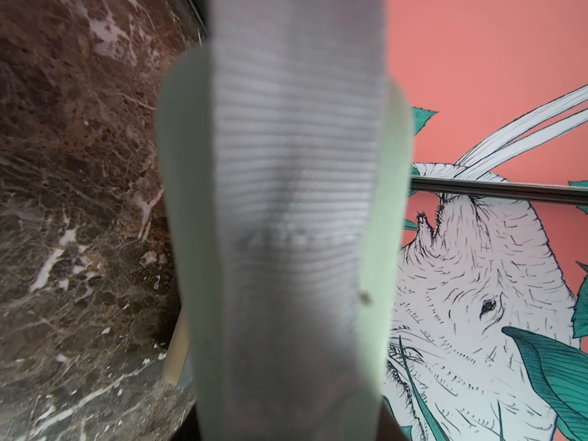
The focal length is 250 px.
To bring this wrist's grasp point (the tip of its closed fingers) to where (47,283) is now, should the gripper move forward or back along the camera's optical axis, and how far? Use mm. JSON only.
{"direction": "forward", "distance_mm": 52}

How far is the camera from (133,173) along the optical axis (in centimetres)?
19.1

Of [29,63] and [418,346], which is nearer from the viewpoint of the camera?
[29,63]

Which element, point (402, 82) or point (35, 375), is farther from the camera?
point (402, 82)

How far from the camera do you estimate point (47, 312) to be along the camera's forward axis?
151 mm

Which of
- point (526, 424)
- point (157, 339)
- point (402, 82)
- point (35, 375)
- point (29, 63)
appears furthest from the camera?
point (526, 424)

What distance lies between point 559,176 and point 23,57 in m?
1.023

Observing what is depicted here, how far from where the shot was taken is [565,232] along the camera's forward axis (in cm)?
71.6

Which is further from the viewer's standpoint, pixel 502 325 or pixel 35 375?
pixel 502 325

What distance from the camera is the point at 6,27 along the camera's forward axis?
116mm

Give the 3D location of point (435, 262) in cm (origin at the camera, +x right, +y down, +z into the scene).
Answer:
(43.0, 11.8, 78.4)

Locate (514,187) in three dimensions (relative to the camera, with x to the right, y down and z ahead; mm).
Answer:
(649, -91, 765)

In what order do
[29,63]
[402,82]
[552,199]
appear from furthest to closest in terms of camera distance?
[552,199] > [402,82] > [29,63]

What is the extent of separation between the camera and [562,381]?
63.2 centimetres

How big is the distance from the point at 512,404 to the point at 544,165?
1.846 ft

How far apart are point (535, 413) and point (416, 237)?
461 mm

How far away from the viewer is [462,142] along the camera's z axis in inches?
25.75

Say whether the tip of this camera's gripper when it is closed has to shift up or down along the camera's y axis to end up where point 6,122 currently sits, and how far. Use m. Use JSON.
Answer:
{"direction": "up", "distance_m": 0.097}

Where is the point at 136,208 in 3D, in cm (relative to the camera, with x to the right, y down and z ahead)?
(-13.1, -0.9, 19.8)

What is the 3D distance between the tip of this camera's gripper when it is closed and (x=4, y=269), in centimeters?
16.1

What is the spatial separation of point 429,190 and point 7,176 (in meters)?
0.946

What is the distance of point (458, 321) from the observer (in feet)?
2.375

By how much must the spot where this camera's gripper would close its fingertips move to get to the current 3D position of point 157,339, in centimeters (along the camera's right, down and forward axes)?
(-12.9, 6.1, 14.2)

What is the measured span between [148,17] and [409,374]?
0.885m

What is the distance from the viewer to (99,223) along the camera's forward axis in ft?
0.567

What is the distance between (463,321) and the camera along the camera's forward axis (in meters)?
0.720

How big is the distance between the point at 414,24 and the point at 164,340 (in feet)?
1.807
